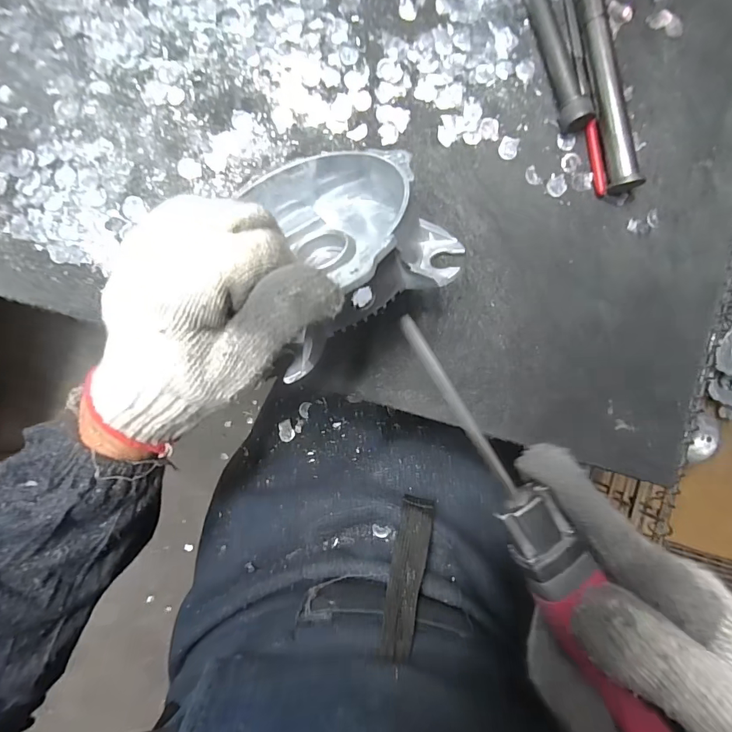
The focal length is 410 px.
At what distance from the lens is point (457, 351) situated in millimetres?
311

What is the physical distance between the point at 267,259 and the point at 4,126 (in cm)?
28.6

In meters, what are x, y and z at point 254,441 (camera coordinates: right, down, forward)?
(-0.103, 0.071, 0.398)

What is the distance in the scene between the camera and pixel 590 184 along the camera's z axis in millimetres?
311

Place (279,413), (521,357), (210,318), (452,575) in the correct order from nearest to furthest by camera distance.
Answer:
(210,318), (521,357), (452,575), (279,413)

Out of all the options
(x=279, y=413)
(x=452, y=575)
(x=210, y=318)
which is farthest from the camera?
(x=279, y=413)

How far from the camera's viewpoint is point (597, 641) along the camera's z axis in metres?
0.15

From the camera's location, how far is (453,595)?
0.31 m

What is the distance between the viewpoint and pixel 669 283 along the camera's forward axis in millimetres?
309

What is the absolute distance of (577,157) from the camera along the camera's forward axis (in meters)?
0.31

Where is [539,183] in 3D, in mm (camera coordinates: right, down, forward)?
(137, -143, 313)

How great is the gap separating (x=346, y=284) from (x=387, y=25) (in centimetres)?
26.1

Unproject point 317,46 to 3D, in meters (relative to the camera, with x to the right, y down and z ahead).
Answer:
(-0.036, -0.245, 0.318)

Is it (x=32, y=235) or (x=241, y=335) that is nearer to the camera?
(x=241, y=335)

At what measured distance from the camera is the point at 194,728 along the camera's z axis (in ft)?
0.66

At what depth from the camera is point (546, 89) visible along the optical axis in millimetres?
314

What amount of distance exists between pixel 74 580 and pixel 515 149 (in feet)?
1.35

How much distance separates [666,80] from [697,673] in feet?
1.32

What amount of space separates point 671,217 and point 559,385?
0.528 feet

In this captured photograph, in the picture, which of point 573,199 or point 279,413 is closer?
point 573,199

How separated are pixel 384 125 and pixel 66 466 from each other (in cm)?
30.3

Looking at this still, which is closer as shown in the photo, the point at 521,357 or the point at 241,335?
the point at 241,335

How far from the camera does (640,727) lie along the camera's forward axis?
0.540 feet
